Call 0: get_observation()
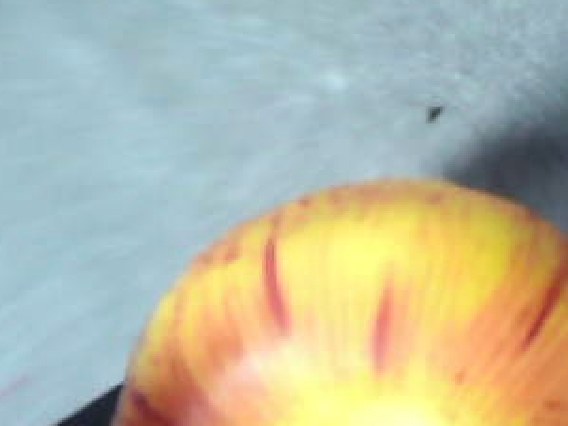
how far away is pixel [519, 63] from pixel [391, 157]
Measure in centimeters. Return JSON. {"estimate_cm": 3.1}
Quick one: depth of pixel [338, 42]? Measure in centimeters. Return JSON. {"estimate_cm": 16.9}
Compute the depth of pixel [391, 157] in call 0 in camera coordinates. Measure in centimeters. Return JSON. {"estimate_cm": 16.8}
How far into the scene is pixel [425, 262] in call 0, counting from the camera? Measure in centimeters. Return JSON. {"estimate_cm": 8.0}
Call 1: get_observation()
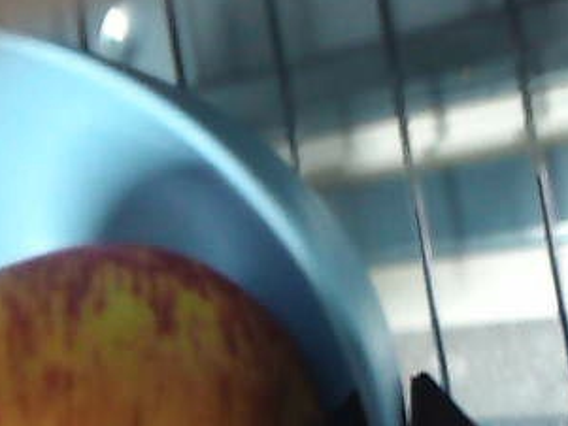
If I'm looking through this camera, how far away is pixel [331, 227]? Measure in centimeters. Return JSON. {"estimate_cm": 10.9}
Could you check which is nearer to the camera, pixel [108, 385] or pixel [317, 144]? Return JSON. {"estimate": "pixel [108, 385]"}
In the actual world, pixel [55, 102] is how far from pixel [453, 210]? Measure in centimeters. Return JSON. {"estimate_cm": 12.5}
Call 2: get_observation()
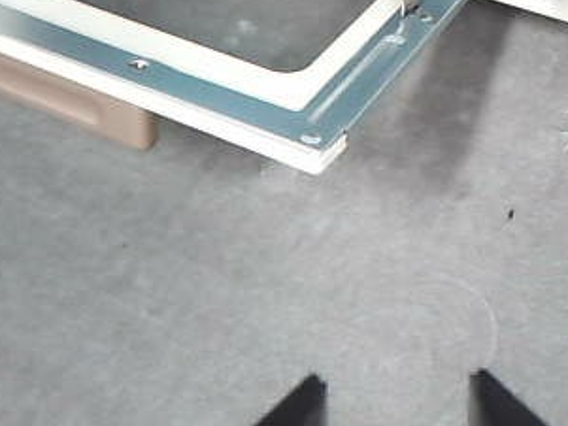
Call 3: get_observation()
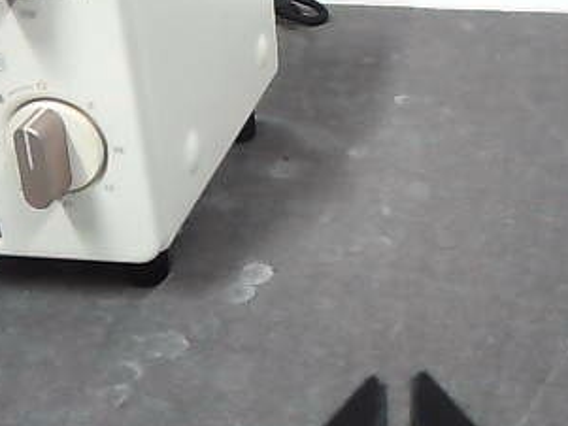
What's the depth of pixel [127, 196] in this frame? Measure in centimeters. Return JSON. {"estimate_cm": 33.4}
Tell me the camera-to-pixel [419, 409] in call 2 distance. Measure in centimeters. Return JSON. {"estimate_cm": 34.4}
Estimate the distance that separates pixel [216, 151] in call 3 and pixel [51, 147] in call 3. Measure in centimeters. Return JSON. {"estimate_cm": 10.4}
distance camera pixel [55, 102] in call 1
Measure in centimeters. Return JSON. {"estimate_cm": 12.7}
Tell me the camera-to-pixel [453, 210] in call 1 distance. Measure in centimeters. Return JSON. {"estimate_cm": 22.5}
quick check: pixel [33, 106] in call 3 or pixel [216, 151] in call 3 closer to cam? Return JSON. {"estimate": "pixel [33, 106] in call 3"}
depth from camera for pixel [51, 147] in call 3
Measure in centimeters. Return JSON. {"estimate_cm": 31.3}
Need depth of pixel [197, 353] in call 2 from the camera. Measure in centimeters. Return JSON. {"estimate_cm": 37.3}
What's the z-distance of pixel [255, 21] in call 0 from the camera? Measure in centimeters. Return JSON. {"estimate_cm": 17.3}
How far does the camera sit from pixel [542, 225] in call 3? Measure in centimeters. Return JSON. {"estimate_cm": 40.7}
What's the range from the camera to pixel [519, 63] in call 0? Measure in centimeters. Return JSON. {"estimate_cm": 16.1}
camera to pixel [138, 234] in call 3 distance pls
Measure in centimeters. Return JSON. {"estimate_cm": 34.3}
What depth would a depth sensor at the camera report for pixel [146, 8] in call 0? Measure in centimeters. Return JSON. {"estimate_cm": 17.9}
